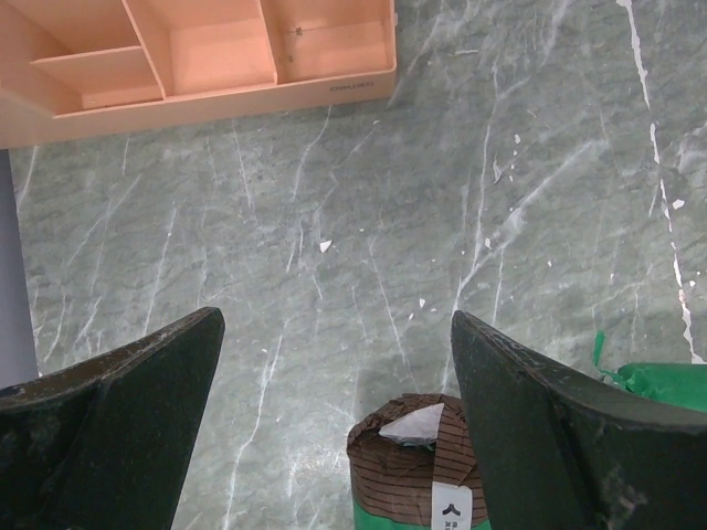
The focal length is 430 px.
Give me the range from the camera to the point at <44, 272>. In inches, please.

roughly 14 inches

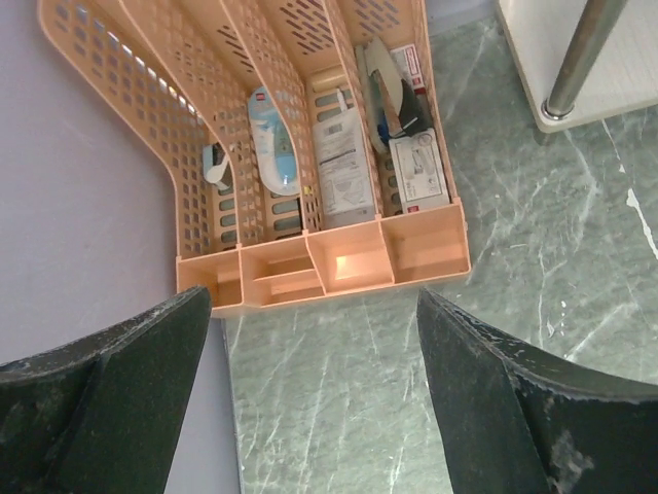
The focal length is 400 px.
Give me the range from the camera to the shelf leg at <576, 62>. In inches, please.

roughly 13 inches

